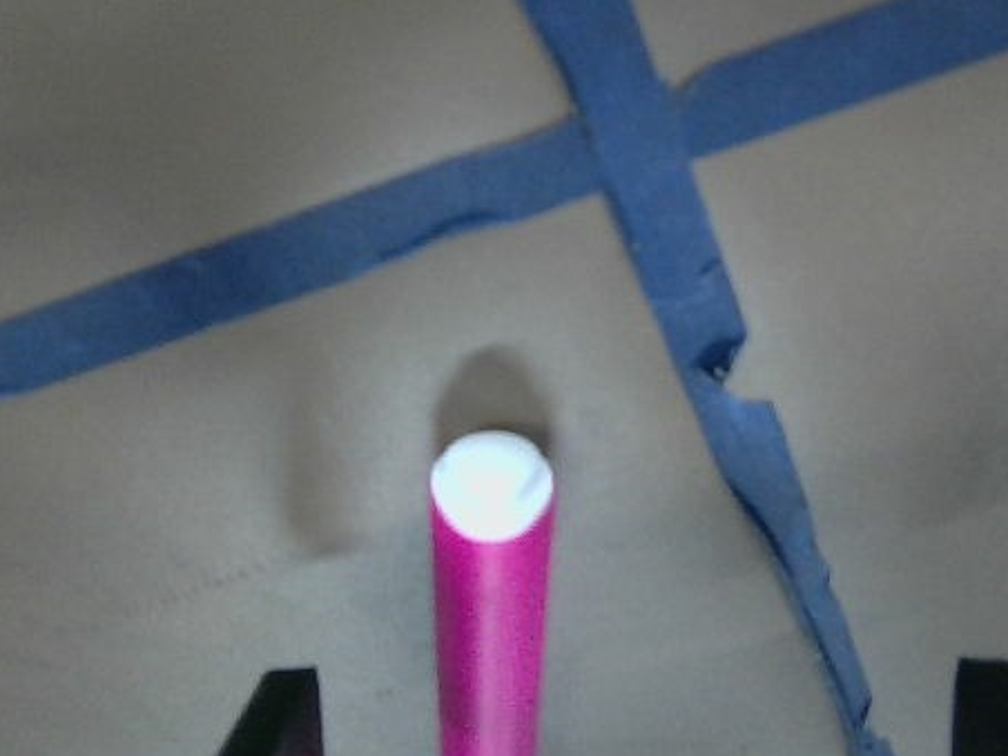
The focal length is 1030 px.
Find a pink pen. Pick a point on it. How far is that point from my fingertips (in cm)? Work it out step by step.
Where the fingertips would meet: at (633, 695), depth: about 16.0 cm
Pink pen: at (489, 638), depth: about 13.8 cm
Ahead = object depth - fingertip depth = 13.8 - 16.0 = -2.2 cm
Right of the fingertips: about -2.1 cm
Down from the fingertips: about -1.6 cm
Distance = sqrt(ahead^2 + right^2 + down^2) = sqrt((-2.2)^2 + (-2.1)^2 + (-1.6)^2) = 3.4 cm
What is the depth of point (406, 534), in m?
0.143
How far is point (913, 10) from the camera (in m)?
0.102
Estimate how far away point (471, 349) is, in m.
0.124
